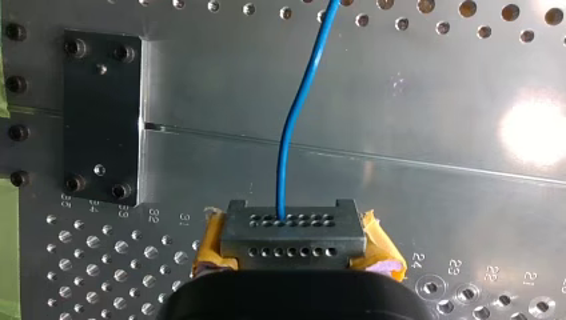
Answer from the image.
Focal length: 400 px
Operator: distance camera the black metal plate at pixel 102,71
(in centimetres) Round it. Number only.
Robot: 23
